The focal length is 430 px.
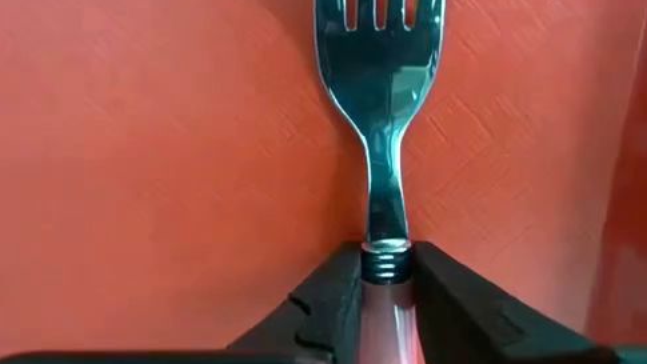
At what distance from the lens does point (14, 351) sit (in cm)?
11.6

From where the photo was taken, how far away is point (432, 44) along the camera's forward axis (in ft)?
0.28

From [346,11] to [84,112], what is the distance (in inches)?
2.41

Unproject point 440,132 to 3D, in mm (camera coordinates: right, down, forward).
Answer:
(27, -11, 96)

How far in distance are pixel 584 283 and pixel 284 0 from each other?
4.08 inches

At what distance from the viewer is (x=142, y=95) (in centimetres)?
9.7

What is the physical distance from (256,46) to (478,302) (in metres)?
0.07

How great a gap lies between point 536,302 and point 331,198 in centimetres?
6.3

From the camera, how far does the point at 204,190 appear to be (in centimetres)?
10.3

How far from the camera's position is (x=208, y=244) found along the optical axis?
0.11 m

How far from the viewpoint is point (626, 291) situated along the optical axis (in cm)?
9.8

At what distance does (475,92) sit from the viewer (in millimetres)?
94

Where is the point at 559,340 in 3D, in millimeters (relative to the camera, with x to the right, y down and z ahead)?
(33, 22, 58)

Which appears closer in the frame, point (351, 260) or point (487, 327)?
point (487, 327)

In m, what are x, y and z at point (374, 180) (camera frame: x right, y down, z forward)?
(0.011, 0.000, 0.093)

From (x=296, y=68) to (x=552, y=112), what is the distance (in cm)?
6.0

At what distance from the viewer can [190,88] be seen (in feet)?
0.32

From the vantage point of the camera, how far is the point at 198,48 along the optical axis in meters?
0.09

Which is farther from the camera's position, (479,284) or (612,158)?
(612,158)

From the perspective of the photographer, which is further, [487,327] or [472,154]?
[472,154]
